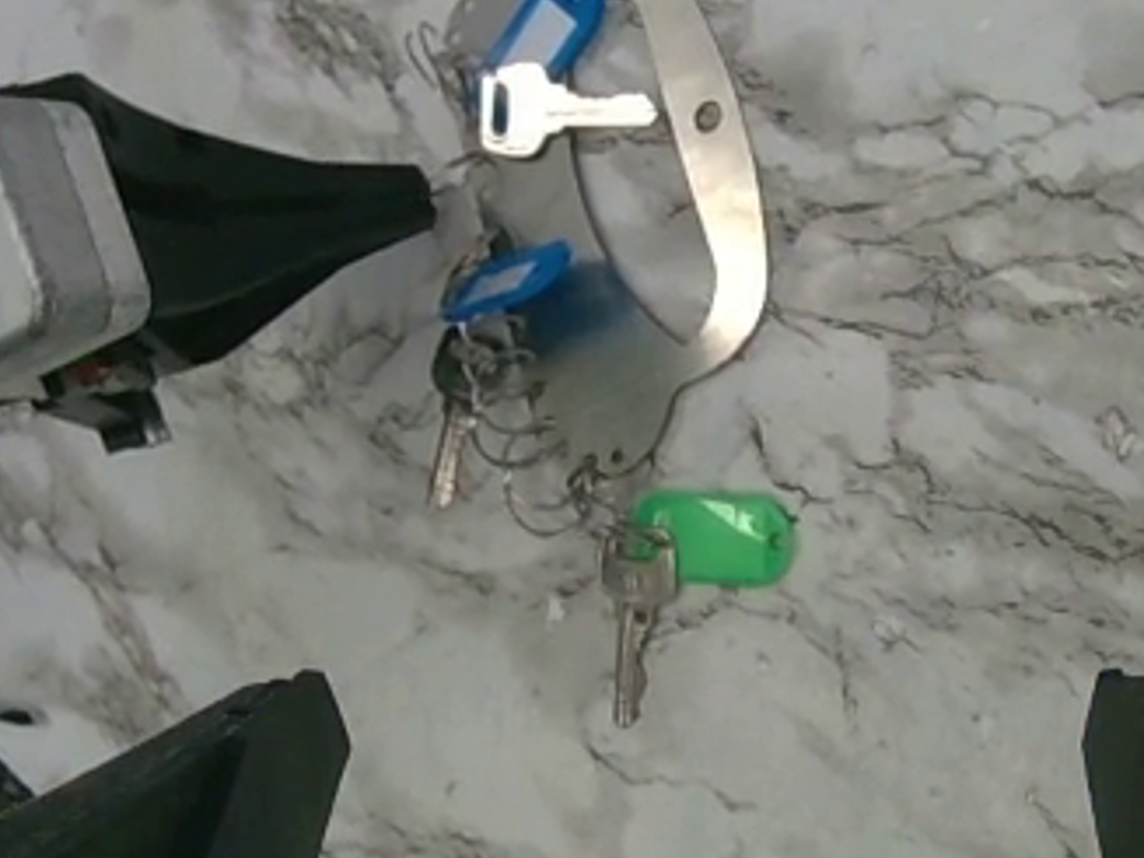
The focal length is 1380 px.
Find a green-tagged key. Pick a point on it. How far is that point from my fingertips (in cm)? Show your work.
Where the fingertips would meet: pixel (701, 709), depth ≈ 14.9 cm
Green-tagged key: pixel (732, 537), depth ≈ 33.6 cm
Forward = object depth − fingertip depth = 33.6 − 14.9 = 18.7 cm
Right of the fingertips ≈ 0.0 cm
Down from the fingertips ≈ -1.7 cm
Total distance = √(forward² + right² + down²) = √(18.7² + 0.0² + (-1.7)²) = 18.8 cm
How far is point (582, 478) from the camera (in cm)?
36.6
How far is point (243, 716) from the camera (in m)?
0.128
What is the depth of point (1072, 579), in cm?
29.1
